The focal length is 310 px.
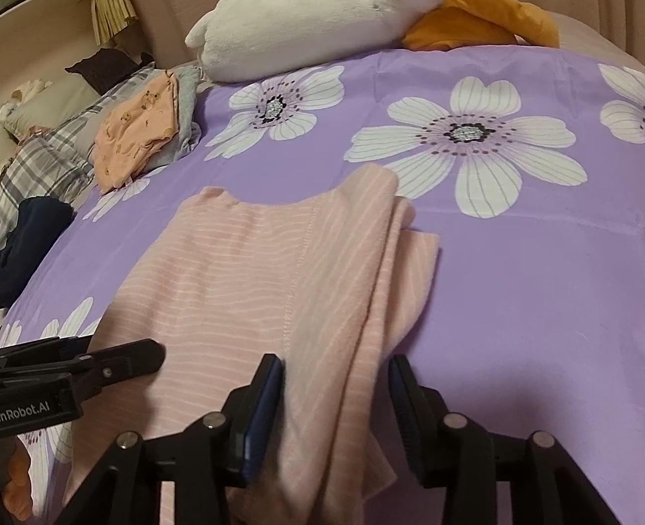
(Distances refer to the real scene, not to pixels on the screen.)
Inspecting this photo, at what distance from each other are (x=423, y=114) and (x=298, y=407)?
332mm

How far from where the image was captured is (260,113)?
1.480 ft

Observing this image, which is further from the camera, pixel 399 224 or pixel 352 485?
pixel 399 224

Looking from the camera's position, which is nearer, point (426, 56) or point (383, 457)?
point (383, 457)

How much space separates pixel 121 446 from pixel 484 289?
17.0 centimetres

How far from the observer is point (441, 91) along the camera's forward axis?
0.322 metres

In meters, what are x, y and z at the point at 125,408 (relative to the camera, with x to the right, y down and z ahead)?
(-0.109, 0.076, 0.125)

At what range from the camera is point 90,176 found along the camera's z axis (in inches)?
29.45

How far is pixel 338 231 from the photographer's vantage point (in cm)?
14.4

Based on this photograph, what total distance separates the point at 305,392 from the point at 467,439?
54 millimetres

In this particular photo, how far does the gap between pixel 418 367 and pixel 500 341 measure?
0.042 meters

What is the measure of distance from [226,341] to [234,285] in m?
0.034

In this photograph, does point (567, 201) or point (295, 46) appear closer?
point (567, 201)

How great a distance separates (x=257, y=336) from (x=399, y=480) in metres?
0.088

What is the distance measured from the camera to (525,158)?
21.1cm

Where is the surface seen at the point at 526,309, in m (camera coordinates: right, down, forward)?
(0.103, 0.022, 0.128)

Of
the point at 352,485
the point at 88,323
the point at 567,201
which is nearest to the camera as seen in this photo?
the point at 352,485

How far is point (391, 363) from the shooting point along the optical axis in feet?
0.351

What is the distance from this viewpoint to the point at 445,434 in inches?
2.66

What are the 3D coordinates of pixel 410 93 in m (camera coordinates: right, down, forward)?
(0.110, -0.221, 0.340)

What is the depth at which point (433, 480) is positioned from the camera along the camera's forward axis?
0.197 feet

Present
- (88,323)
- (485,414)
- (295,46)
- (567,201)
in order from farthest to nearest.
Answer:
(295,46), (88,323), (567,201), (485,414)

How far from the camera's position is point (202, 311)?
15.7cm
